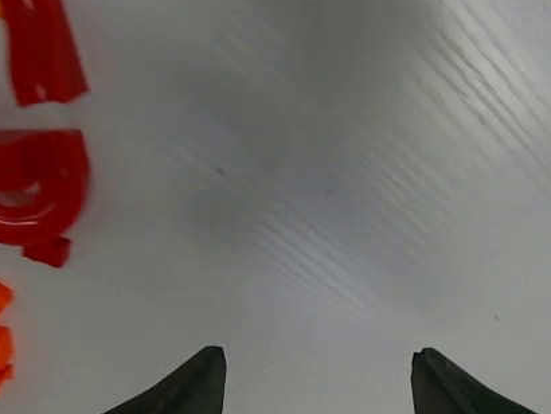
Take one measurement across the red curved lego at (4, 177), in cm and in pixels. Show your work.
Physical size ≈ 4.0 cm
Edges: (4, 131), (4, 242)
Size in pixels = 242 - 131 = 111 px
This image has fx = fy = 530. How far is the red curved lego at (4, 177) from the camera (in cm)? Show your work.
Depth = focal length × physical size / size in pixels = 530 × 4.0 / 111 = 19.1 cm
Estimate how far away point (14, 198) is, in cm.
19.2
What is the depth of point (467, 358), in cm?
23.8
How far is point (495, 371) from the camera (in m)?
0.242
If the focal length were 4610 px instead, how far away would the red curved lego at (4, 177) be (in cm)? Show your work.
Depth = focal length × physical size / size in pixels = 4610 × 4.0 / 111 = 166.1 cm
